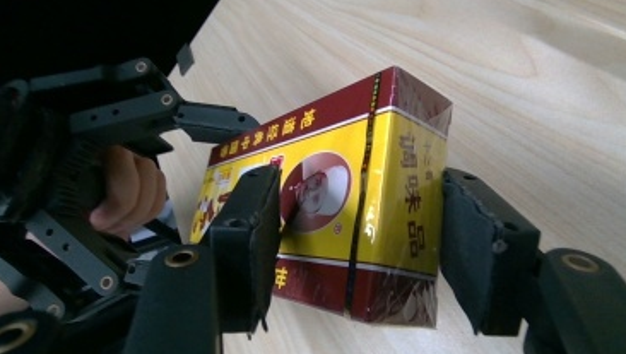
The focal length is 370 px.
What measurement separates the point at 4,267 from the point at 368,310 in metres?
0.147

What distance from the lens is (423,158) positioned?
0.283 feet

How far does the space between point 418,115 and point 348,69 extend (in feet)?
0.541

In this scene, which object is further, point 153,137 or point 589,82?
point 153,137

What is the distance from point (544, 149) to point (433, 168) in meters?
0.089

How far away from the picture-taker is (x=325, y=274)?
98 mm

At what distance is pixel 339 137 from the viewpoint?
90 millimetres

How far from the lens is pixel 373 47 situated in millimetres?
231

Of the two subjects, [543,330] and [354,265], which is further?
[354,265]

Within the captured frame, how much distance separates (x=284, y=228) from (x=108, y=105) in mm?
109

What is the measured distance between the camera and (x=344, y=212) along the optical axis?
0.084 metres

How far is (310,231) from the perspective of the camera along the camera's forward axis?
0.325ft

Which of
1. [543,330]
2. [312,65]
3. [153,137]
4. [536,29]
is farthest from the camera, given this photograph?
[312,65]

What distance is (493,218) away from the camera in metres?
0.071

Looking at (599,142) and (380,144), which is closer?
(380,144)

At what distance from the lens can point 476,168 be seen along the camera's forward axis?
0.540 ft

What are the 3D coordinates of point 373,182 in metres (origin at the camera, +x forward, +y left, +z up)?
(0.088, -0.014, -0.001)

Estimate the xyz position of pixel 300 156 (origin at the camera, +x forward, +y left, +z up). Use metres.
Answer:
(0.117, 0.004, 0.006)

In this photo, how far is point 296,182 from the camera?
112 mm

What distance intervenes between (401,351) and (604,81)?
0.138 m

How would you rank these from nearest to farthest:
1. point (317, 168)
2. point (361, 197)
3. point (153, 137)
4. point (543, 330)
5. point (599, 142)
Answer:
1. point (543, 330)
2. point (361, 197)
3. point (317, 168)
4. point (599, 142)
5. point (153, 137)

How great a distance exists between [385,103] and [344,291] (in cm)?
4.6

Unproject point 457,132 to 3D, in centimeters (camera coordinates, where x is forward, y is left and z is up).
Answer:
(17.6, -6.9, 2.1)
